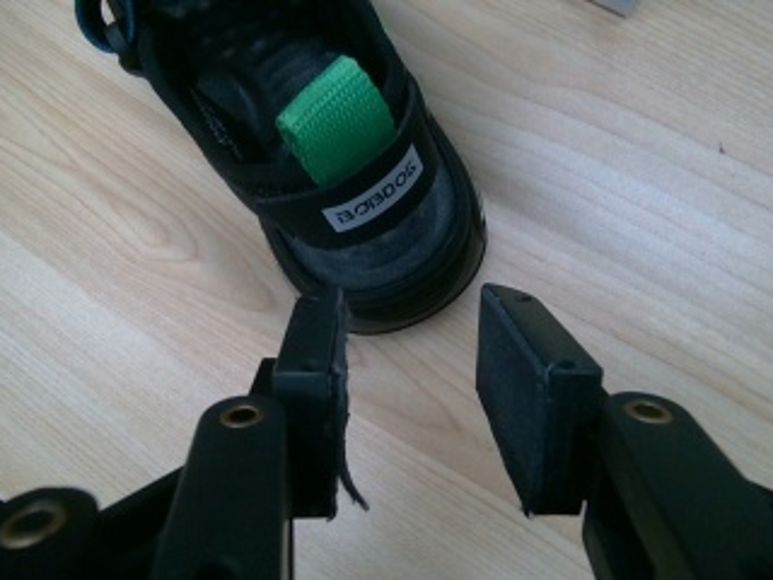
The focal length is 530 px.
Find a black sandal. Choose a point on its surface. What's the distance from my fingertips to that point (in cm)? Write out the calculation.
Where the fingertips would meet: pixel (410, 320), depth ≈ 11.2 cm
Black sandal: pixel (264, 71), depth ≈ 18.5 cm
Ahead = object depth - fingertip depth = 18.5 - 11.2 = 7.3 cm
Right of the fingertips ≈ -4.6 cm
Down from the fingertips ≈ -8.4 cm
Straight-line distance = √(ahead² + right² + down²) = √(7.3² + (-4.6)² + (-8.4)²) = 12.0 cm
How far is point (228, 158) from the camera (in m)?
0.132
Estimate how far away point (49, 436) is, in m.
0.200
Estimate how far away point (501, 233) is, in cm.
18.9
